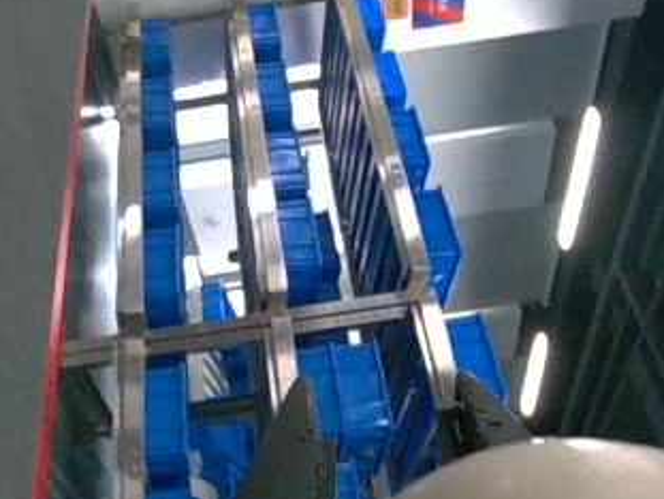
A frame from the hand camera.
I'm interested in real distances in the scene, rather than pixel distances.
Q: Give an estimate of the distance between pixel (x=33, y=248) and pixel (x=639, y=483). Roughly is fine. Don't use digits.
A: twenty-six inches
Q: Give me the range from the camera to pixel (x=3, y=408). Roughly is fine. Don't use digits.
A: twenty-two inches
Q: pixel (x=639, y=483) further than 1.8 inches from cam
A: yes
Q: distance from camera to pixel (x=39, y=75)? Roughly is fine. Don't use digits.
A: thirty inches
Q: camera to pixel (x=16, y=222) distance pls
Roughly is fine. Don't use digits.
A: twenty-six inches
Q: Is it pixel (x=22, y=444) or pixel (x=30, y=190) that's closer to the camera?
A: pixel (x=22, y=444)
